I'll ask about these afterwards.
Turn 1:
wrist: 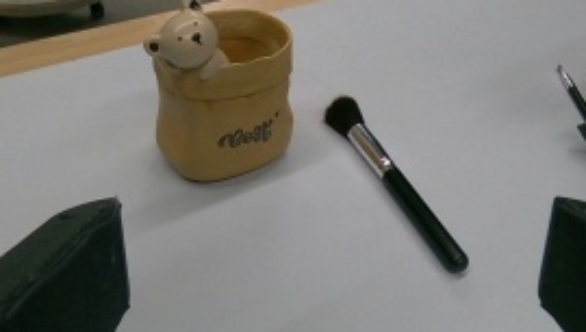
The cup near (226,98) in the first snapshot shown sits 250 mm from the camera.
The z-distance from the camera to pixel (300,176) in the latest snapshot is 294 mm.
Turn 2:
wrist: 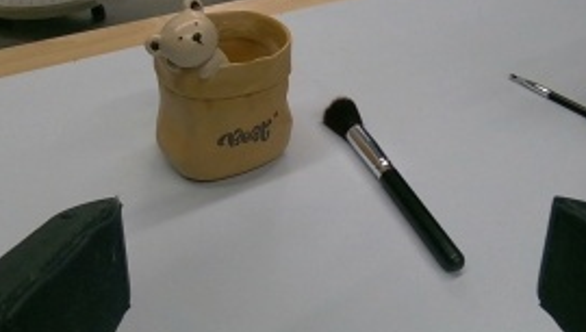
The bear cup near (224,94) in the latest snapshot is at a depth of 252 mm.
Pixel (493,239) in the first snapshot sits 261 mm from the camera.
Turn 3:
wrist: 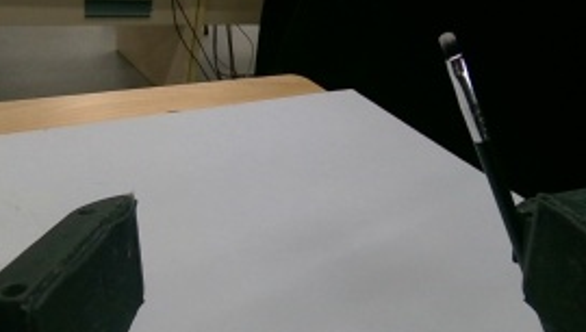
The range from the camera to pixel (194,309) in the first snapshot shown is 221 mm.
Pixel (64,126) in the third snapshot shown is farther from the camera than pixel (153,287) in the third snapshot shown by 127 mm.
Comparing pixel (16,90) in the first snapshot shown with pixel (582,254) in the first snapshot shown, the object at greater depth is pixel (16,90) in the first snapshot shown.
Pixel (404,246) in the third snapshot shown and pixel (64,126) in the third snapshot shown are 312 mm apart.
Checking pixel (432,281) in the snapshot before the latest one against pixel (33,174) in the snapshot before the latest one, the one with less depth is pixel (432,281) in the snapshot before the latest one.
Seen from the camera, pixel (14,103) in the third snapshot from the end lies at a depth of 345 mm.
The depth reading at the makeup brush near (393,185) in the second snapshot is 280 mm.
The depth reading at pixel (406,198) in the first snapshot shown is 269 mm.
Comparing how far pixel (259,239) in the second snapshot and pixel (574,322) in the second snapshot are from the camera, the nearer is pixel (574,322) in the second snapshot.
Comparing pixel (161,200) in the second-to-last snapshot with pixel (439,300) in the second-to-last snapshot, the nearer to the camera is pixel (439,300) in the second-to-last snapshot.
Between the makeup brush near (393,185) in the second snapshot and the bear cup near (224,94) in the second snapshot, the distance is 112 mm.
